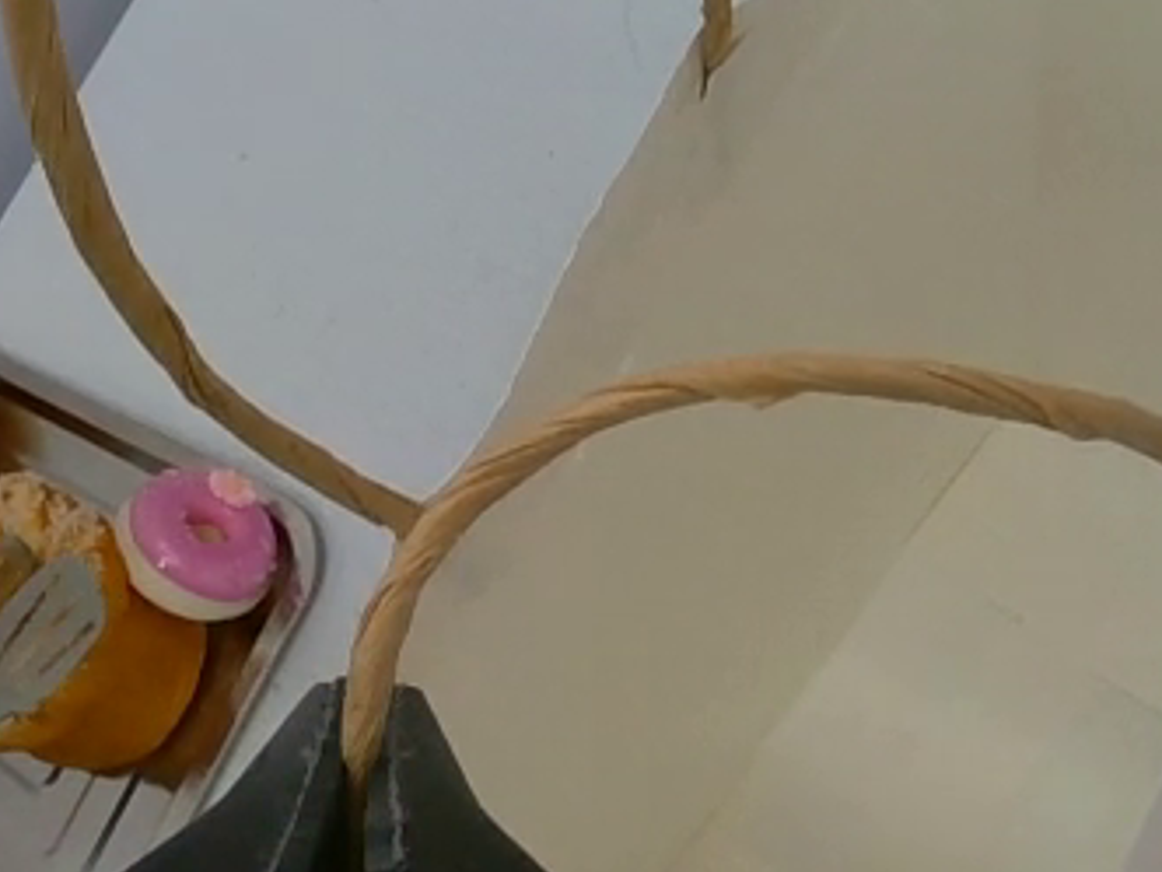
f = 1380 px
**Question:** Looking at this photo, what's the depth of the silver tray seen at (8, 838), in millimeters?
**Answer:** ~630 millimeters.

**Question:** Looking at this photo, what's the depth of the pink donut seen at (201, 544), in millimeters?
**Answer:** ~565 millimeters.

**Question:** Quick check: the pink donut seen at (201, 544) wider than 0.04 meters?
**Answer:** Yes.

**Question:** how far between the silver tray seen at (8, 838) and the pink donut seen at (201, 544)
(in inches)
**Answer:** ~7.1 inches.

